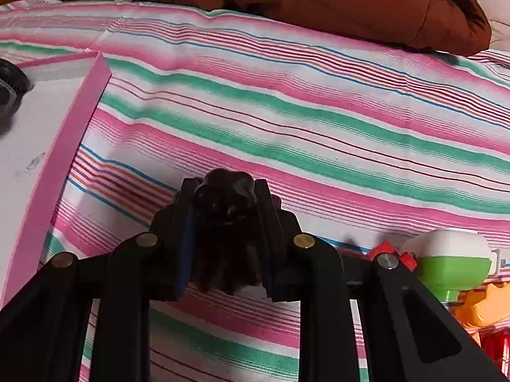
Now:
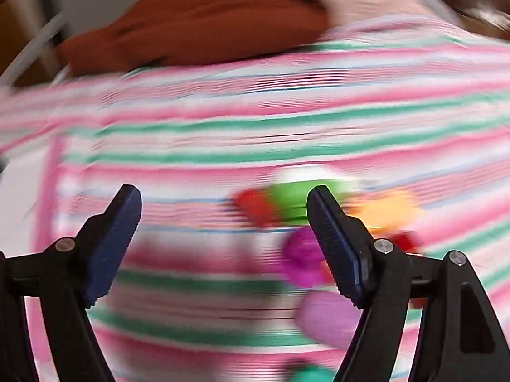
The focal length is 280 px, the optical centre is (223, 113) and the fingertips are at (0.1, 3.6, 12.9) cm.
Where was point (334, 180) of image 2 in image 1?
[489, 259]
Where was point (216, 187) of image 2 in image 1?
[327, 216]
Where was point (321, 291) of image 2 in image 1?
out of view
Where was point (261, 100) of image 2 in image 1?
[397, 105]
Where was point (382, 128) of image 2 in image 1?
[507, 189]
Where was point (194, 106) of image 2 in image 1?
[309, 82]
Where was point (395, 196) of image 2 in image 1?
out of view
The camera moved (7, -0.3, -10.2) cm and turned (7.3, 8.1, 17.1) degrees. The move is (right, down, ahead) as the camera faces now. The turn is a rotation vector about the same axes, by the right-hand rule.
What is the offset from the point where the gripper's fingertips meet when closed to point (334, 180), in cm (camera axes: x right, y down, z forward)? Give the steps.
Match in image 1: (489, 259)
Lens distortion: too large to triangulate
Depth by eye ≈ 20.1 cm
Right of the camera ≈ 8.6 cm
Down from the camera ≈ 5.2 cm
Offset = (right, down, depth) - fingertips = (8.6, 5.2, 20.1) - (0.1, 3.6, 12.9) = (8.5, 1.6, 7.2) cm
Between the fingers? no
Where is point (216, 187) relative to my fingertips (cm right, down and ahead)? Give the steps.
Match in image 1: (327, 216)
Lens distortion: too large to triangulate
Depth by eye ≈ 26.4 cm
Right of the camera ≈ -0.7 cm
Down from the camera ≈ 7.2 cm
Offset = (right, down, depth) - fingertips = (-0.7, 7.2, 26.4) - (0.1, 3.6, 12.9) = (-0.8, 3.6, 13.5) cm
Between the fingers? no
